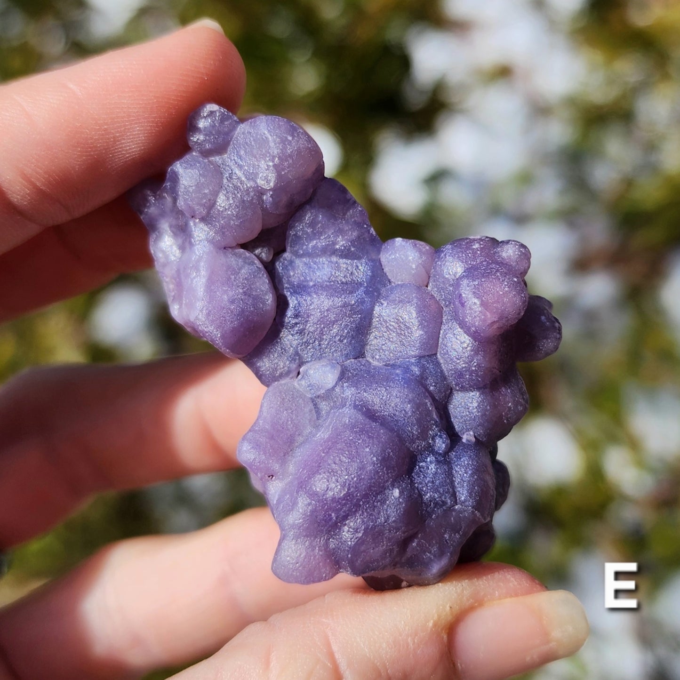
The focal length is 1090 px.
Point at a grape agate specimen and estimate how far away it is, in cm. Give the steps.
Location: (350, 352)
Edges: (197, 111), (476, 556)
Apparent size = sqrt((476 - 197)^2 + (556 - 111)^2) = 525 px
Actual size: about 5.4 cm
Distance from the camera = focal length * actual size / apparent size = 1090 * 5.4 / 525 = 11.2 cm
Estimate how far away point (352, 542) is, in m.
0.11
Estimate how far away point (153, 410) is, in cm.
15.3
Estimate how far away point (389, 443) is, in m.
0.11
